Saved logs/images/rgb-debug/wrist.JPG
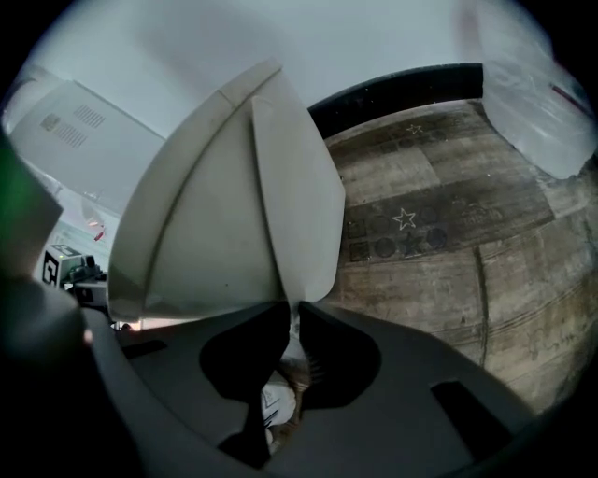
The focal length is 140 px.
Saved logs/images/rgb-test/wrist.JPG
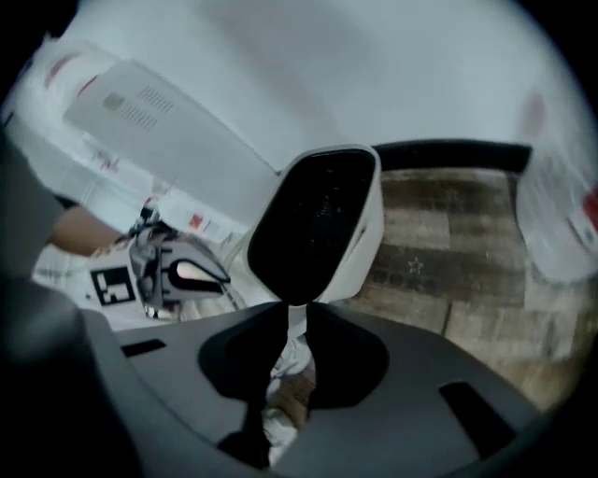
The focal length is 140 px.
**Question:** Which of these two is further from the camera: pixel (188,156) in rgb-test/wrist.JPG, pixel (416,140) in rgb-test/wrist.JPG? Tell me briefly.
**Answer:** That's pixel (188,156) in rgb-test/wrist.JPG.

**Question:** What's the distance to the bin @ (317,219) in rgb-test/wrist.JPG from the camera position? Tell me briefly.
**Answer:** About 27.8 centimeters.

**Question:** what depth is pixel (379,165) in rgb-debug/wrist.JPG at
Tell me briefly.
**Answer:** Looks like 22.8 centimeters.

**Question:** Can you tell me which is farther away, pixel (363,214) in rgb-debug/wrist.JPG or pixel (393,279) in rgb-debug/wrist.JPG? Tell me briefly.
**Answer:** Pixel (363,214) in rgb-debug/wrist.JPG.

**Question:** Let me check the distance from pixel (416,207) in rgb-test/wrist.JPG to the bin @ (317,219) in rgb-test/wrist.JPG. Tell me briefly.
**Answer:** Roughly 26.9 centimeters.

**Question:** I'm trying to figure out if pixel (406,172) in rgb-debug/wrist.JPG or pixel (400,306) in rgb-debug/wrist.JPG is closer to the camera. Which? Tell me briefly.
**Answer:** Should be pixel (400,306) in rgb-debug/wrist.JPG.

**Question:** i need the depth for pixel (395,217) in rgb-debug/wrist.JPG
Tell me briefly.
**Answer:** 18.8 centimeters from the camera.

